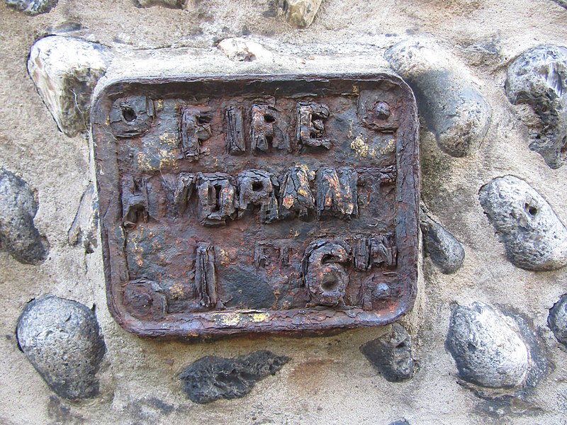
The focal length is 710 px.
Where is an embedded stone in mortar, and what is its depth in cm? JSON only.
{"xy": [442, 95], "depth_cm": 48.5}
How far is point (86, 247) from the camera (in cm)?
48.4
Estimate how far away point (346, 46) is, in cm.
50.2
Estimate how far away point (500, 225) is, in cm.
49.2
